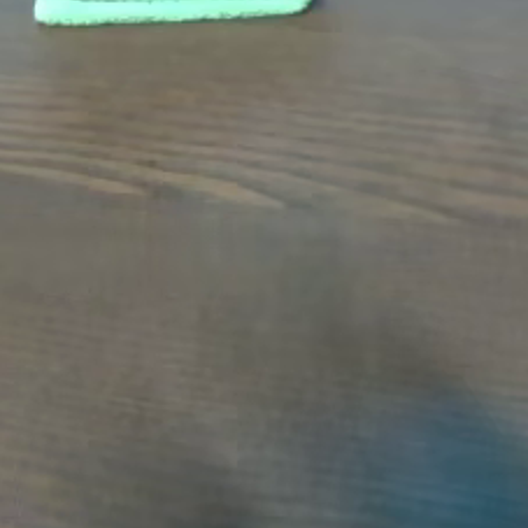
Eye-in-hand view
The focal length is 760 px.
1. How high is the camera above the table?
22.7 cm
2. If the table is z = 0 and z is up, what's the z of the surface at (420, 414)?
0.0 cm
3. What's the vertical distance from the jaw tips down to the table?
13.7 cm
